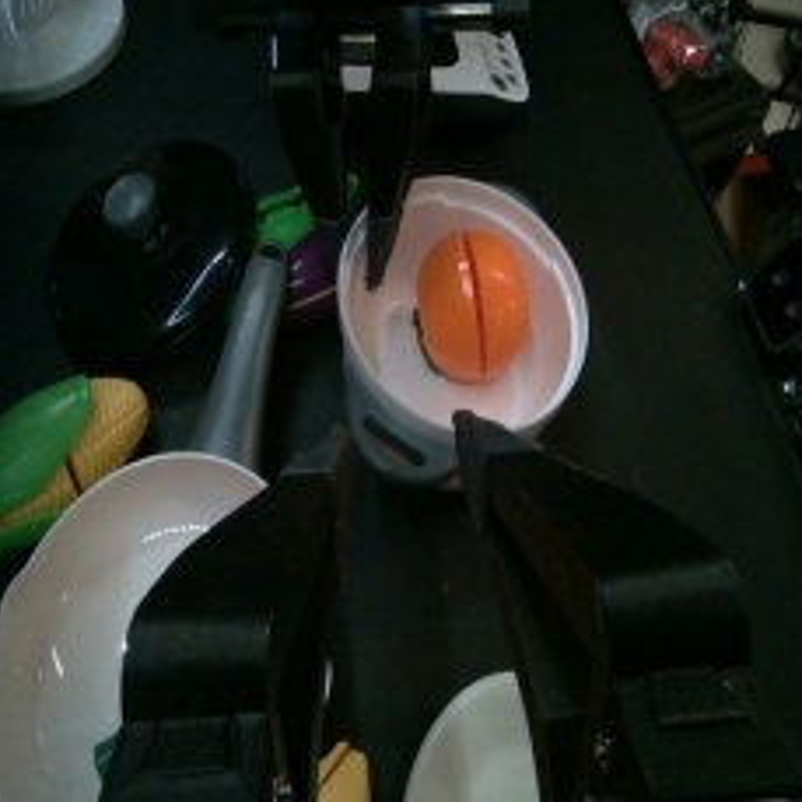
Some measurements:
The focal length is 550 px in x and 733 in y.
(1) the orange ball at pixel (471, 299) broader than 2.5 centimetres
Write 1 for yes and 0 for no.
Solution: 1
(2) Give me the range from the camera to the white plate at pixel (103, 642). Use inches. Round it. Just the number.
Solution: 9
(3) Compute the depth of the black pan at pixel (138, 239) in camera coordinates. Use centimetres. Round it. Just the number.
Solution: 28
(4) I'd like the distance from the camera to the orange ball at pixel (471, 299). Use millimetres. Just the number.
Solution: 275
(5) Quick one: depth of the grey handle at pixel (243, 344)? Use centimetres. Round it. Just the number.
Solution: 26
